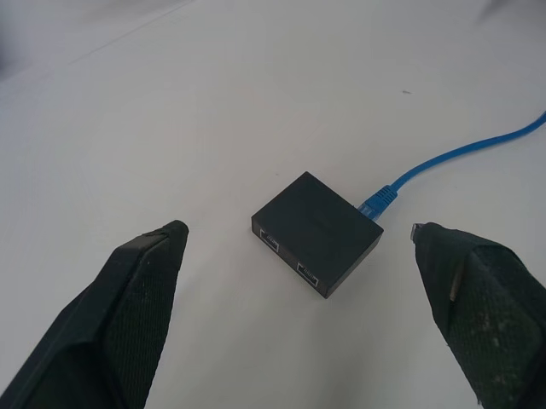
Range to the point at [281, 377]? Around 5.8 inches.
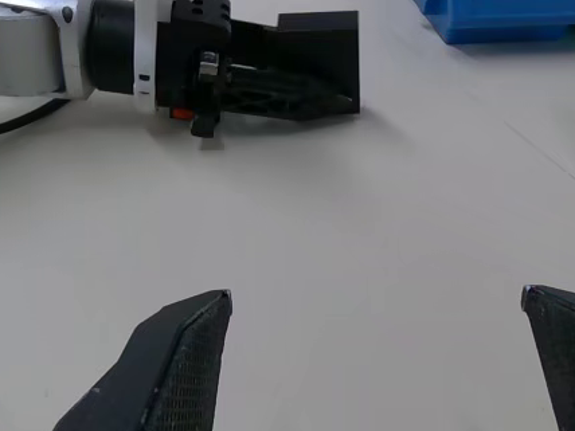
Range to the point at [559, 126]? Around 13.0 inches.
